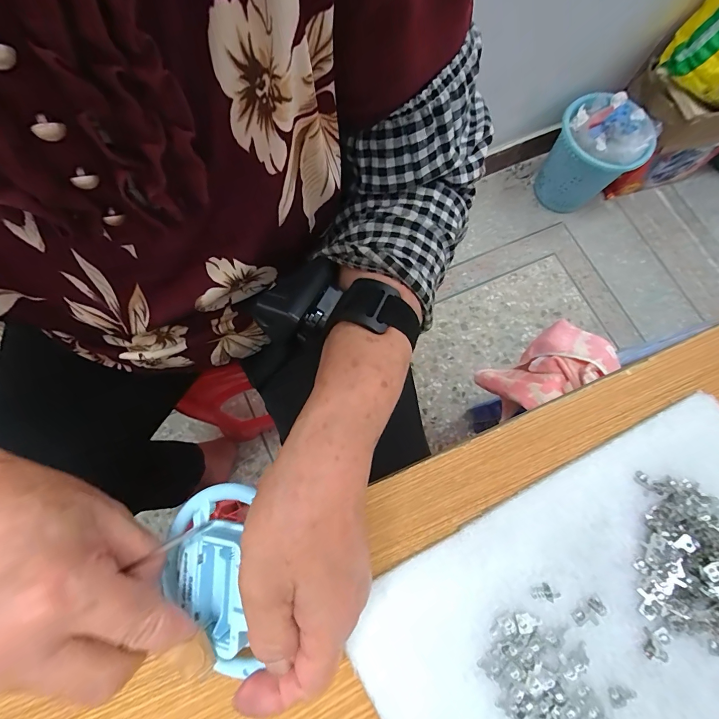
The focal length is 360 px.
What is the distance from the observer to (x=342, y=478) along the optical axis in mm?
174

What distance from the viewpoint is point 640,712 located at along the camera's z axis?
0.216 meters

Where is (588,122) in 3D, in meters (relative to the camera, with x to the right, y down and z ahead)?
(0.703, -0.728, 1.104)

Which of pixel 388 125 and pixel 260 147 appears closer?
pixel 260 147

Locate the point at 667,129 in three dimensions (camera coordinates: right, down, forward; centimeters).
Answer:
(103.7, -77.4, 120.8)

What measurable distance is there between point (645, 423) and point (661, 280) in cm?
140.3

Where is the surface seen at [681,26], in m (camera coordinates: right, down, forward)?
(0.953, -0.986, 1.064)

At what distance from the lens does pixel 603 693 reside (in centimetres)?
21.7

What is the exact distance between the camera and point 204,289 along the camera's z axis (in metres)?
0.256

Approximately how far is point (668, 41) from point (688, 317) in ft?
2.782

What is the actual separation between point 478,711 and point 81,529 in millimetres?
244

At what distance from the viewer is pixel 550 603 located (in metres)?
0.225

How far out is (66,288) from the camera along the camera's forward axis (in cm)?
22.2

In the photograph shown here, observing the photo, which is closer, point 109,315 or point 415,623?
point 415,623

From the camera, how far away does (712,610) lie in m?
0.225

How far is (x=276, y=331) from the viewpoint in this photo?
23.2cm

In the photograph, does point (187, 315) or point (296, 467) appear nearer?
point (296, 467)

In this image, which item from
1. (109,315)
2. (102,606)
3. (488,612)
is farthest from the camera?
(109,315)

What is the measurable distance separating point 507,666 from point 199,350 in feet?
1.089

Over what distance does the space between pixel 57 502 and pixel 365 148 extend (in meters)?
0.265

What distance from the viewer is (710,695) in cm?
21.9

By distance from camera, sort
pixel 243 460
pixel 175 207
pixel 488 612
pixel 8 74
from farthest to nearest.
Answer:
pixel 243 460
pixel 488 612
pixel 175 207
pixel 8 74

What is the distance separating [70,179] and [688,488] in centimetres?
40.7
